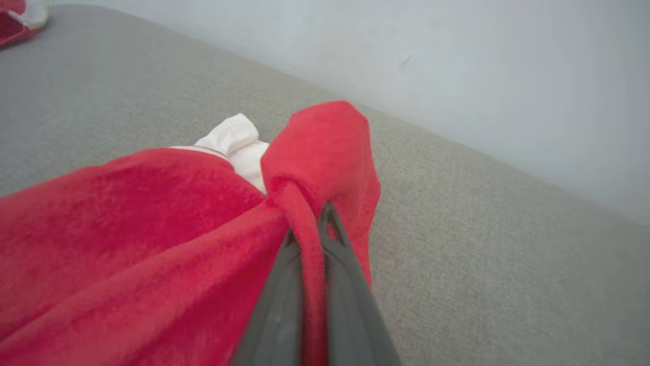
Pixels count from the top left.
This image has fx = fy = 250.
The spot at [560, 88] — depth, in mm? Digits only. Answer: 318
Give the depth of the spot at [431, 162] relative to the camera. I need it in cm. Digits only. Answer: 23.7
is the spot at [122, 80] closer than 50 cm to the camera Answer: Yes.
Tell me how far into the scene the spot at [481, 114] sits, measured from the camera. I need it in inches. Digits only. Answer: 15.1
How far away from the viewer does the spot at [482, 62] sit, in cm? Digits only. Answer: 33.9
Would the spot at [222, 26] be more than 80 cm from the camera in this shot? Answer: No.
